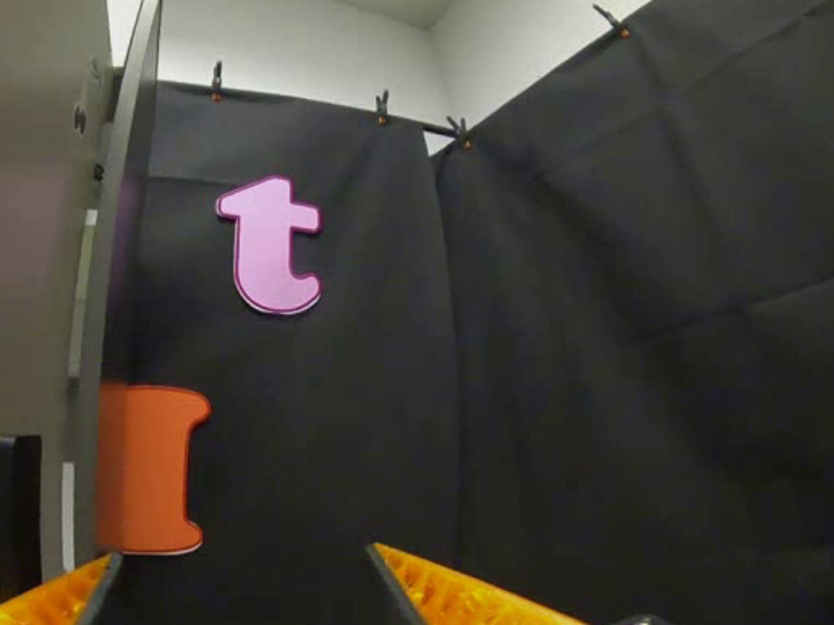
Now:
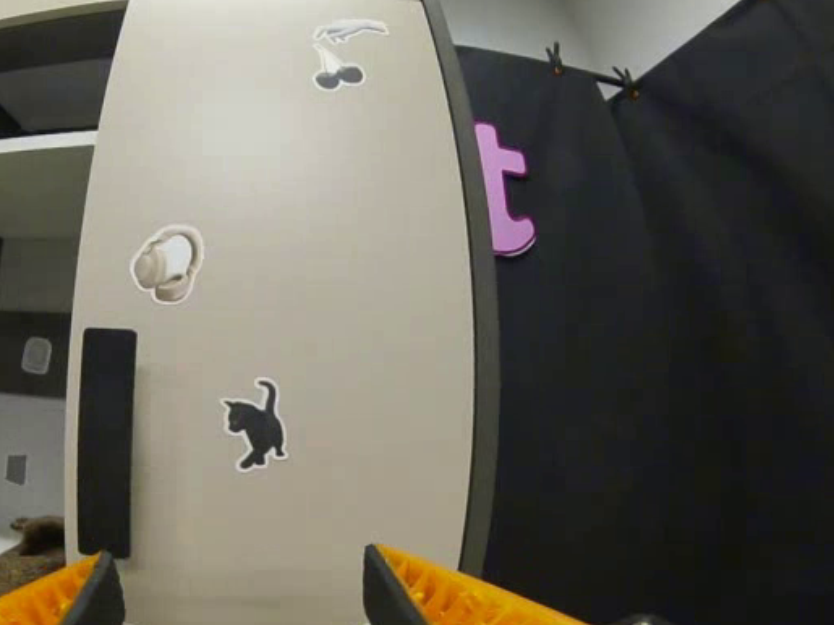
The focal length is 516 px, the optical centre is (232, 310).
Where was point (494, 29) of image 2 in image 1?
[350, 76]
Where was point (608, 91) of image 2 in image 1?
[436, 141]
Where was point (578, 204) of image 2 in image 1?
[374, 261]
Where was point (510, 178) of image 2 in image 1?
[299, 235]
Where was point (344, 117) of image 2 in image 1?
out of view
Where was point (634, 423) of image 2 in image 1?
[419, 487]
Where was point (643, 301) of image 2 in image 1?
[438, 362]
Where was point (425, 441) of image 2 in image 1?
hidden
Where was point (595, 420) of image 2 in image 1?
[371, 483]
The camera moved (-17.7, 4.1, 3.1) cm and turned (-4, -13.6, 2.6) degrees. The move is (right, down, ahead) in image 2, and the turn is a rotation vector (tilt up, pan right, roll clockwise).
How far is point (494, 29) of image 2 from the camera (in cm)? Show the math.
Match in image 1: (350, 76)
Lens distortion: too large to triangulate
Depth: about 130.7 cm
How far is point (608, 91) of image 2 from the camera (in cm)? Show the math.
Match in image 1: (436, 141)
Lens distortion: too large to triangulate
Depth: about 79.9 cm
